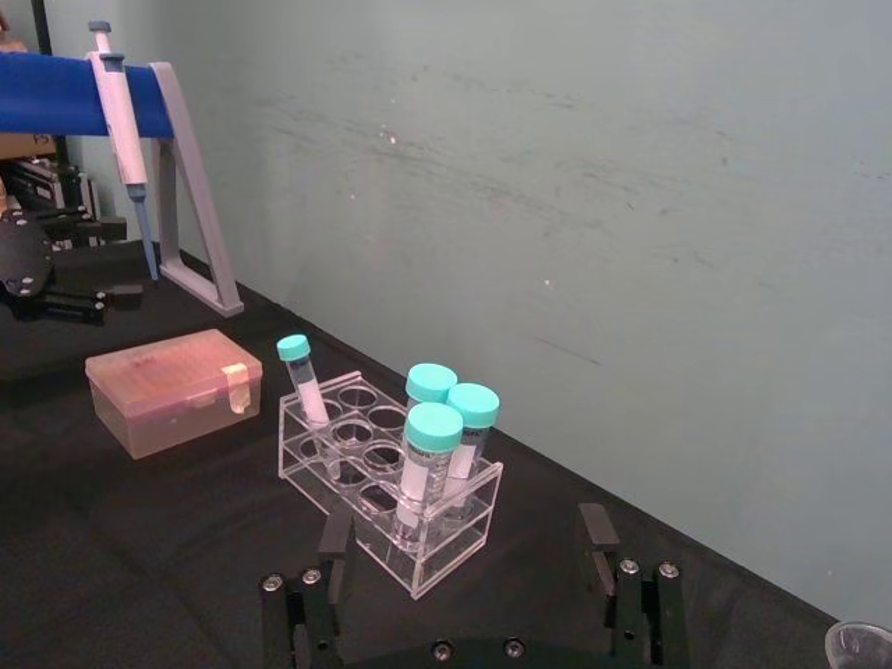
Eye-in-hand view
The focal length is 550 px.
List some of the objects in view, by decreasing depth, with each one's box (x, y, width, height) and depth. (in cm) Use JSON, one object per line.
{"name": "blue and white pipette stand", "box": [0, 24, 244, 292], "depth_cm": 51.5}
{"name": "pipette", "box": [88, 21, 71, 261], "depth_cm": 50.3}
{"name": "clear plastic tube rack", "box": [279, 372, 224, 227], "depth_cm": 45.0}
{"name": "pink plastic box", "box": [85, 329, 177, 130], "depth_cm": 42.3}
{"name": "tube with teal cap", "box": [277, 334, 52, 95], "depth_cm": 37.7}
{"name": "tube with teal cap", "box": [406, 362, 53, 48], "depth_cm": 36.3}
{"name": "tube with teal cap", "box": [445, 383, 55, 137], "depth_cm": 34.3}
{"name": "tube with teal cap", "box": [393, 403, 70, 149], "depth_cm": 31.3}

